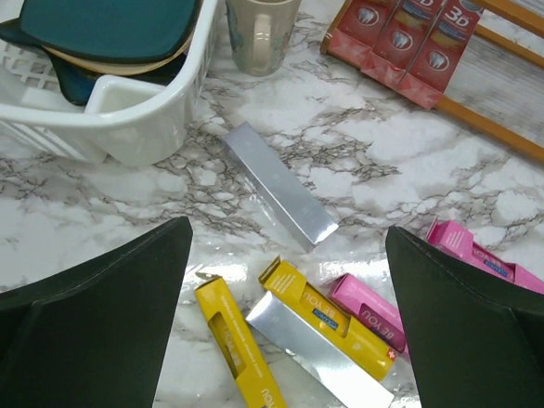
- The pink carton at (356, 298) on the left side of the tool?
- No
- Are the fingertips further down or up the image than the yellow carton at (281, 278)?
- Up
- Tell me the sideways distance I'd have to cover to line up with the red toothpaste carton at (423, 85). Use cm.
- 17.0 cm right
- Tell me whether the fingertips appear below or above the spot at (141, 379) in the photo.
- Above
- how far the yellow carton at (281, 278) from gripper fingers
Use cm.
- Around 25.7 cm
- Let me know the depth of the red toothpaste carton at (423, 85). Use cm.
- Around 47.6 cm
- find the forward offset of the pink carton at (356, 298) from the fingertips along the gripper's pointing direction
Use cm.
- Around 8.1 cm
